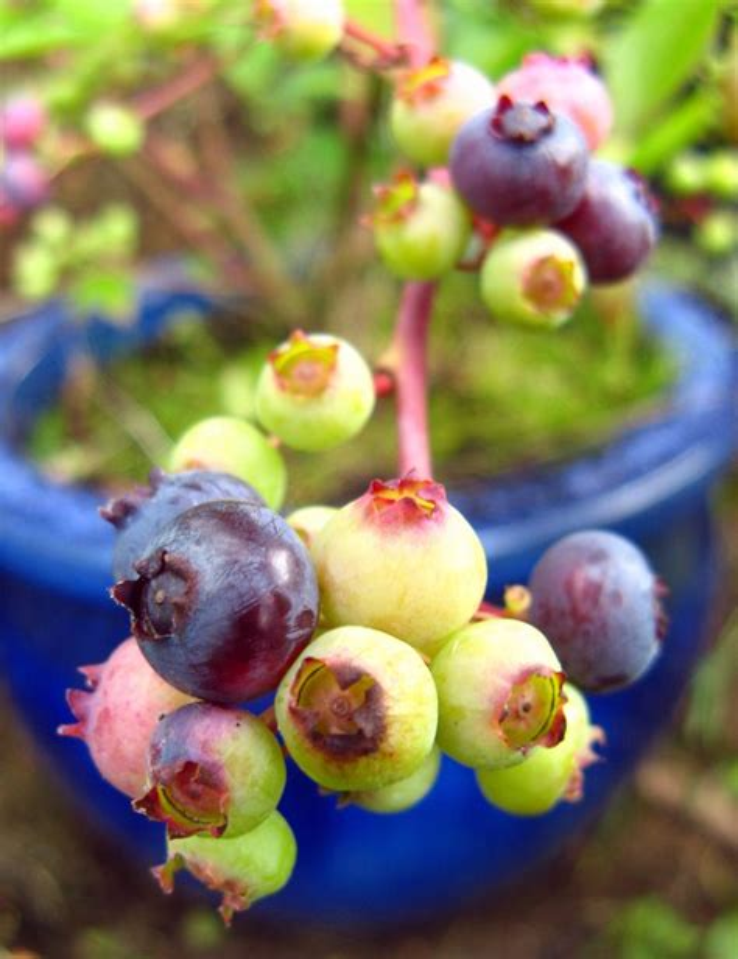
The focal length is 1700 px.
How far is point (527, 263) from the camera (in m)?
0.149
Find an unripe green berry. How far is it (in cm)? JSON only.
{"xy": [400, 564], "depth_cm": 12.3}
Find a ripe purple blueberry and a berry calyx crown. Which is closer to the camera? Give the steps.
Ripe purple blueberry: pixel (223, 600), depth ≈ 11.9 cm
Berry calyx crown: pixel (304, 365), depth ≈ 14.3 cm
Compare the depths: 11.9 < 14.3
Answer: ripe purple blueberry
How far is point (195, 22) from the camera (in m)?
0.203
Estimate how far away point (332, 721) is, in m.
0.118
